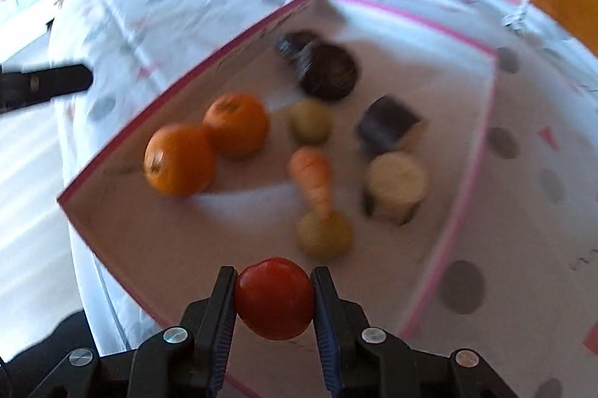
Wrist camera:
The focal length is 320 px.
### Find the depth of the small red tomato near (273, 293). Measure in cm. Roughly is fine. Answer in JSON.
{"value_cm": 10}

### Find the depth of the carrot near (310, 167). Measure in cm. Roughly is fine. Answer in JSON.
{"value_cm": 16}

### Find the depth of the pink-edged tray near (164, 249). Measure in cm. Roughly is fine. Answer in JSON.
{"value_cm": 17}

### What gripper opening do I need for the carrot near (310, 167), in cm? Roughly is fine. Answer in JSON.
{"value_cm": 2}

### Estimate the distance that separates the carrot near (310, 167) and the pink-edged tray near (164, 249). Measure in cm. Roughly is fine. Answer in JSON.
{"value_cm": 9}

